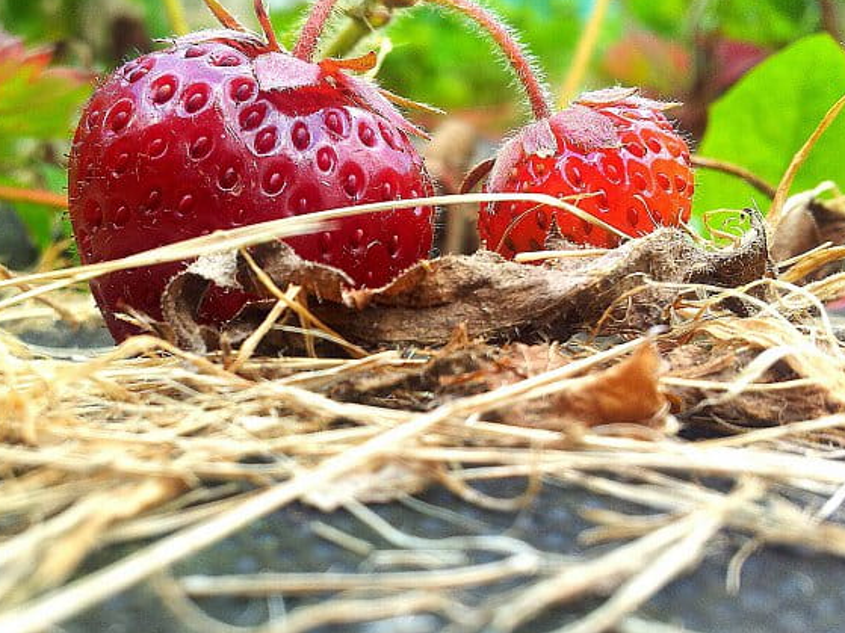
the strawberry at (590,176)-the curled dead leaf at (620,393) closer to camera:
curled dead leaf
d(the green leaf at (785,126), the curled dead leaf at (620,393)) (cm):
9
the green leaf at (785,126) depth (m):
0.19
